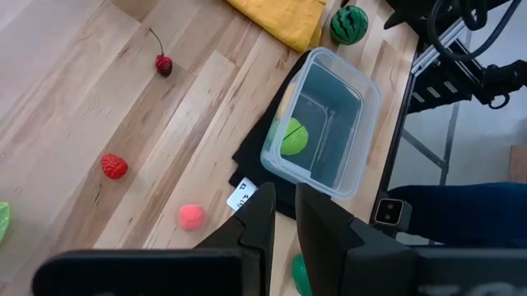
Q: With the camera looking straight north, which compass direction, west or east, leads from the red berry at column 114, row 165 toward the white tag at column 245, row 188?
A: east
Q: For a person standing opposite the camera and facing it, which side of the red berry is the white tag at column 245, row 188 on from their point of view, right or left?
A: left
